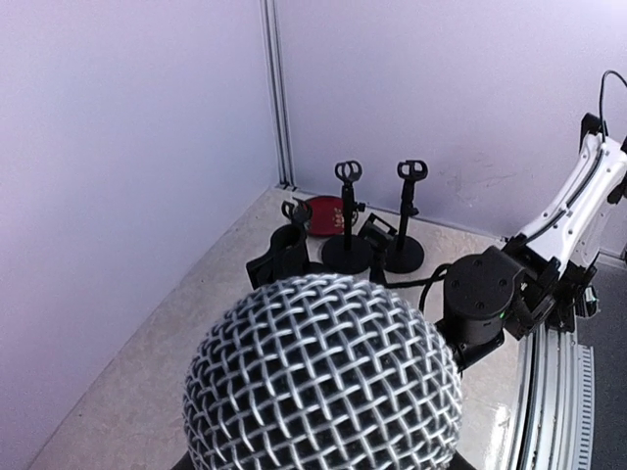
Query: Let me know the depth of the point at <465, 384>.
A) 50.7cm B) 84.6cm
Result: A
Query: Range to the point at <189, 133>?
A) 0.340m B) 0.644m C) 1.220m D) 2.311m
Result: B
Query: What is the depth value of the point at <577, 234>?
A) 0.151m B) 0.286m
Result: B
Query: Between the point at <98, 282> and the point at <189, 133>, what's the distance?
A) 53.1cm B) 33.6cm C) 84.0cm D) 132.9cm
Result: B
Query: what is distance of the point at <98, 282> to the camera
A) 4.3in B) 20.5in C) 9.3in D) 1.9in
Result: B
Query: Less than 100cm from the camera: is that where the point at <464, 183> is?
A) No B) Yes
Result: B
